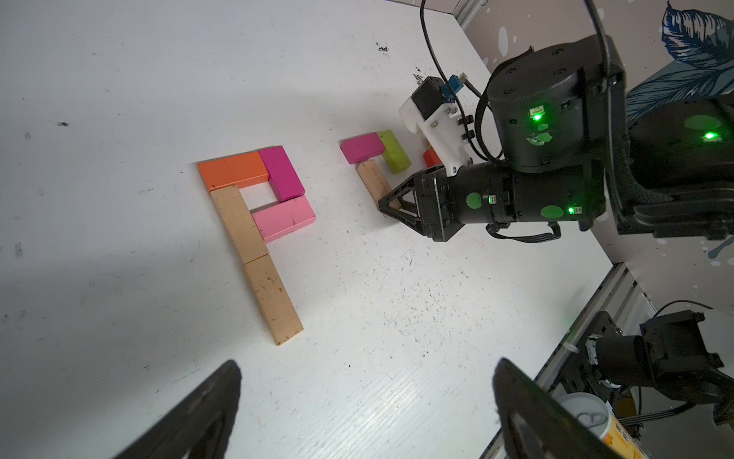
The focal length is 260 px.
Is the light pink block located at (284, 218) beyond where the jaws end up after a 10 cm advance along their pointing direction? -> Yep.
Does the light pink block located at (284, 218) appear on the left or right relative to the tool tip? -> Left.
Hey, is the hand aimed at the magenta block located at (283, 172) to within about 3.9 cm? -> Nope.
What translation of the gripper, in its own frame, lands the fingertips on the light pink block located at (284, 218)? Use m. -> Left 0.084 m, down 0.028 m, forward 0.180 m.
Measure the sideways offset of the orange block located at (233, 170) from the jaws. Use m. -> Left 0.135 m.
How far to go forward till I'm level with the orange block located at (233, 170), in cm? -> 19.6 cm.
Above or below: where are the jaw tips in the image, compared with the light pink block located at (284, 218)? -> Below.
